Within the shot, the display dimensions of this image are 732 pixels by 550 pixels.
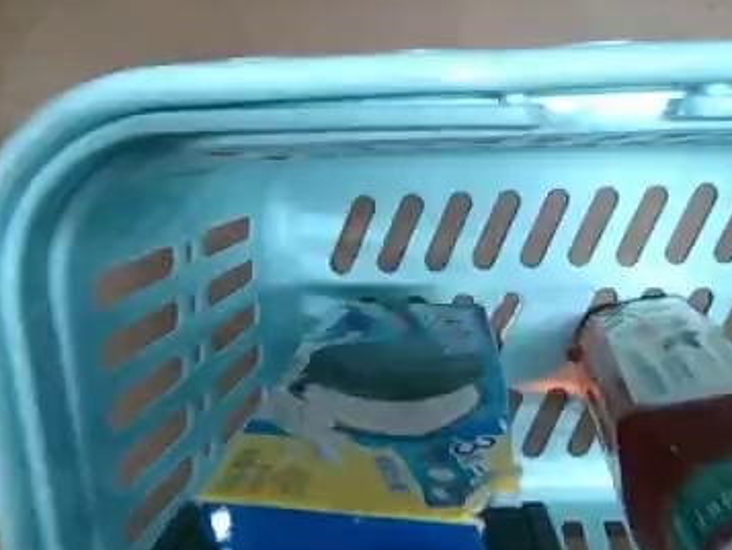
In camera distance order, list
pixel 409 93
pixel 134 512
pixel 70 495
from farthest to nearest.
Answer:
pixel 134 512, pixel 70 495, pixel 409 93

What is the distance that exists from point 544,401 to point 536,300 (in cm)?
5.0

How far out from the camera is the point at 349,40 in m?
0.350

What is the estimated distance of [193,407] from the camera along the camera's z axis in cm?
29.4

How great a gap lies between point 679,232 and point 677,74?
0.192 metres

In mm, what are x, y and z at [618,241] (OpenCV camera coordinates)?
(114, -15, 352)

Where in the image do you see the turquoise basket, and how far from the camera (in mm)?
(349, 95), 182 mm

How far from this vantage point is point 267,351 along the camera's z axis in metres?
0.367

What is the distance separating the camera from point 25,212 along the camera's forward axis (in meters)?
0.198

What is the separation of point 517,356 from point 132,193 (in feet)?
0.668

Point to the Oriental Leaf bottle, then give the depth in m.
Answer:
(706, 452), 0.222 m

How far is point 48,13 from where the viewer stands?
0.364 metres

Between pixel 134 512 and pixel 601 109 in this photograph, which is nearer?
pixel 601 109

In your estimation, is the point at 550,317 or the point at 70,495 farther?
the point at 550,317

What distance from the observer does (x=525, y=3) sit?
33.8 cm

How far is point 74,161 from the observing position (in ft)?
0.635

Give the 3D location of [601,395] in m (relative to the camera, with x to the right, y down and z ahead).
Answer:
(0.089, 0.045, 0.294)

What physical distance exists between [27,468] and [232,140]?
0.102m

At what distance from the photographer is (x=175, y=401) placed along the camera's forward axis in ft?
0.916

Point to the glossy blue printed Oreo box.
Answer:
(370, 425)
